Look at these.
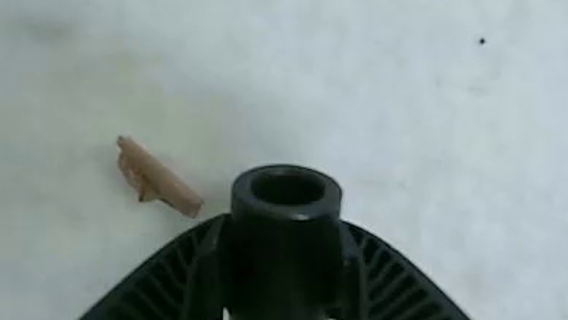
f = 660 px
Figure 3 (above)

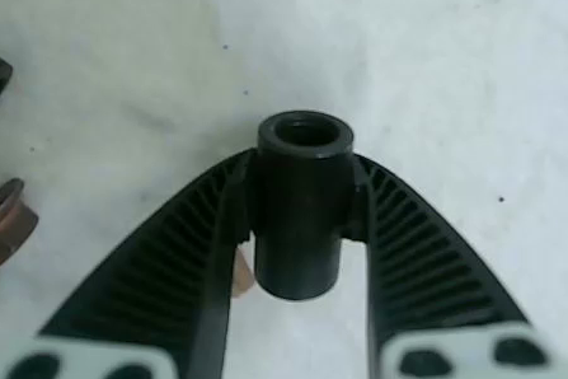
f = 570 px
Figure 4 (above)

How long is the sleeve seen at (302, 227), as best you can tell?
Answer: 1.6 inches
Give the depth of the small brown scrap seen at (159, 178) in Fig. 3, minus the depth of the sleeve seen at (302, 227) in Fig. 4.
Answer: 0.9 inches
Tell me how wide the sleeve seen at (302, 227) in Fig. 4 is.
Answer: 0.8 inches
